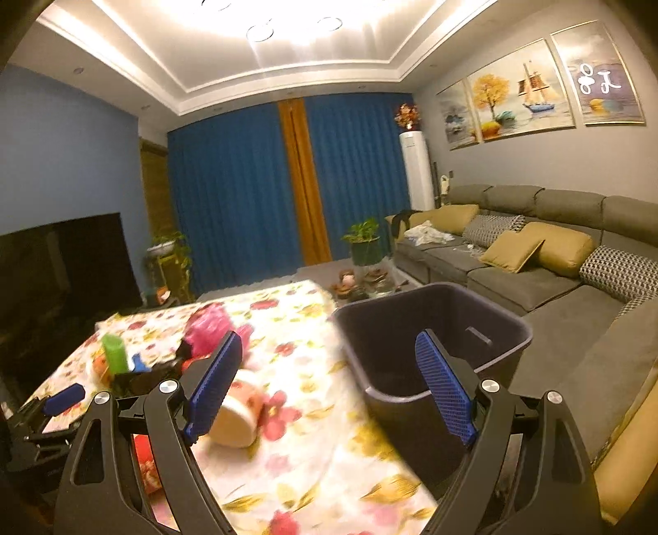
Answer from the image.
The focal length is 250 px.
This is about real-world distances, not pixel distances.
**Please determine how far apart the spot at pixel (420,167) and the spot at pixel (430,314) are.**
10.3 ft

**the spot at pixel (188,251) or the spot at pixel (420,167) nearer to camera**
the spot at pixel (188,251)

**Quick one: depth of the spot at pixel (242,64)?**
6.6 ft

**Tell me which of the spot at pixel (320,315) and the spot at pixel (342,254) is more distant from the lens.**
the spot at pixel (342,254)

